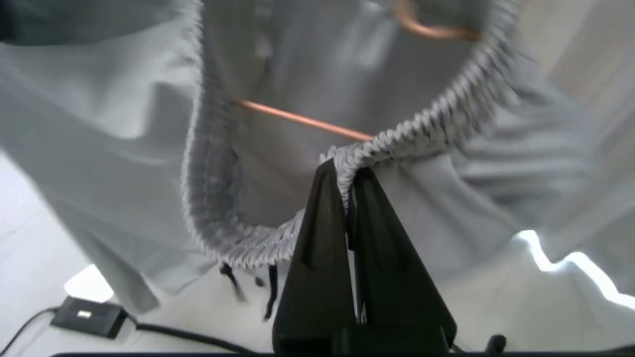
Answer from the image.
<question>What depth would a depth sensor at the camera report for the point at (46, 241)? Roughly is fine.</question>
<answer>Looks like 46 inches.</answer>
<question>What depth would a depth sensor at the camera report for the point at (479, 291)? Roughly is fine.</question>
<answer>Looks like 43 inches.</answer>
<question>What depth would a depth sensor at the camera report for the point at (243, 330)? Roughly is fine.</question>
<answer>Looks like 41 inches.</answer>
<question>What depth would a depth sensor at the camera report for the point at (254, 295)? Roughly is fine.</question>
<answer>Looks like 43 inches.</answer>
